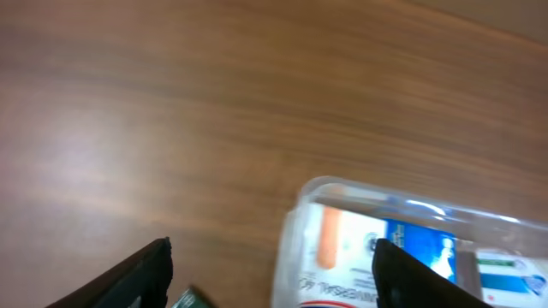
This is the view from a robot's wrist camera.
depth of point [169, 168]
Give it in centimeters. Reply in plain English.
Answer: 28.7 cm from the camera.
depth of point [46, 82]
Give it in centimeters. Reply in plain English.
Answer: 29.2 cm from the camera.
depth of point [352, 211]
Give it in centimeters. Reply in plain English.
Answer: 26.2 cm from the camera.
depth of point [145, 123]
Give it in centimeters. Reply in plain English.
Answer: 29.7 cm from the camera.
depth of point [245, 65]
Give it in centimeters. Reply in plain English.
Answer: 34.1 cm from the camera.
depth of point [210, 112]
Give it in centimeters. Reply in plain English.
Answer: 31.4 cm from the camera.
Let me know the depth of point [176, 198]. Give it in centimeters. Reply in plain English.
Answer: About 28.0 cm from the camera.
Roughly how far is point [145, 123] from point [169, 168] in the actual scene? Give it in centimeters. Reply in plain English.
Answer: I get 5.8 cm.
